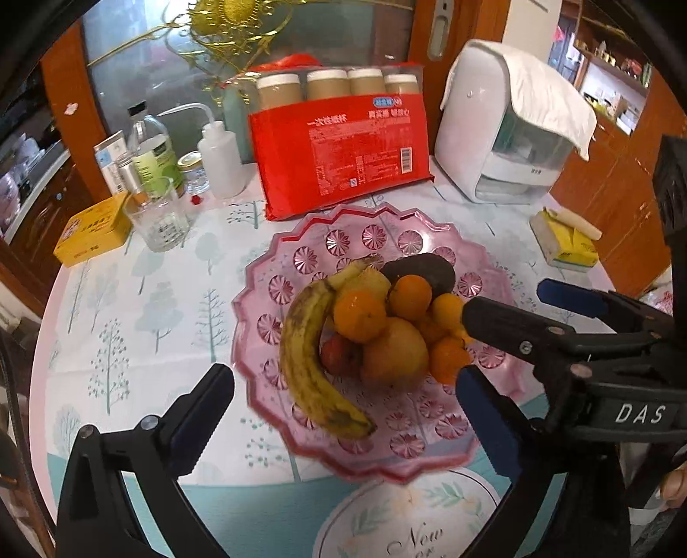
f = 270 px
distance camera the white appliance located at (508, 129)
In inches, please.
I'd estimate 11.6 in.

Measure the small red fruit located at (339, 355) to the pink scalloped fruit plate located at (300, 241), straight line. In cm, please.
About 13.0 cm.

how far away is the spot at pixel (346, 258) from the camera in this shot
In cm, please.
29.9 cm from the camera.

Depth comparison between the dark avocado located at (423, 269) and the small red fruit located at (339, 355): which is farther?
Probably the dark avocado.

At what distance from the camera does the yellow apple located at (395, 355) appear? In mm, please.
Roughly 200 mm from the viewpoint.

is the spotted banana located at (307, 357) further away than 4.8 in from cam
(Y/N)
Y.

